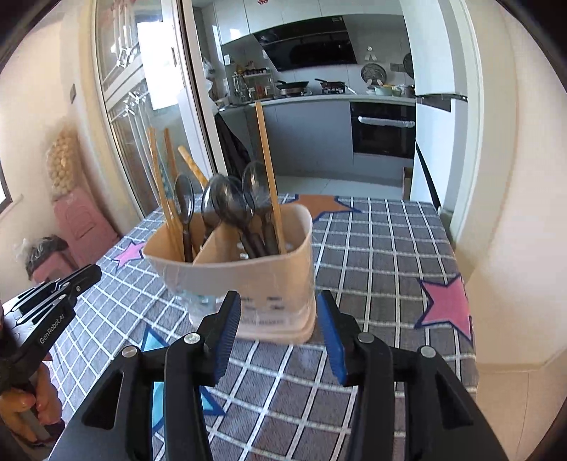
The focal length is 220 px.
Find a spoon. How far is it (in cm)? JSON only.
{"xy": [254, 178], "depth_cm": 19.6}
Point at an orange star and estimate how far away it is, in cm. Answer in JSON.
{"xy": [318, 205], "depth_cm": 45.7}
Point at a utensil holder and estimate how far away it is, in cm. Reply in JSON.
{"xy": [276, 287], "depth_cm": 16.5}
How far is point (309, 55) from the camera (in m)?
1.573
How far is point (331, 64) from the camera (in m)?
1.563
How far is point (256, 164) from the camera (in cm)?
19.4
